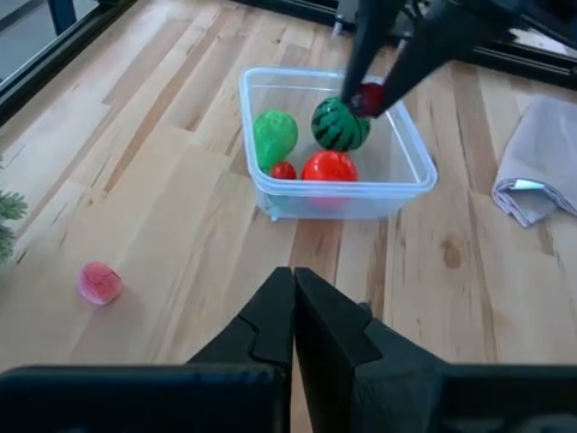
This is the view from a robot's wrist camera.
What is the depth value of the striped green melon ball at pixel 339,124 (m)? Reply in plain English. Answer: I'd estimate 0.395 m.
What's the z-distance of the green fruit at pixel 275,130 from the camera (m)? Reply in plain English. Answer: I'd say 0.372 m.
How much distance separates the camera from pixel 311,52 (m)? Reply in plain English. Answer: 0.582 m from the camera.
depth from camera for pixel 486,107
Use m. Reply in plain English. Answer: Somewhere near 0.573 m.
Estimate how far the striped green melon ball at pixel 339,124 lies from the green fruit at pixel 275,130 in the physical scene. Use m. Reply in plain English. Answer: About 0.068 m, straight-line.
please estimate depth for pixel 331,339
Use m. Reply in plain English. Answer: It's roughly 0.069 m from the lens.
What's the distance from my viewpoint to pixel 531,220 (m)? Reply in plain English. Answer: Maybe 0.433 m.
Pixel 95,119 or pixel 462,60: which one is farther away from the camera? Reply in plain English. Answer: The more distant is pixel 462,60.
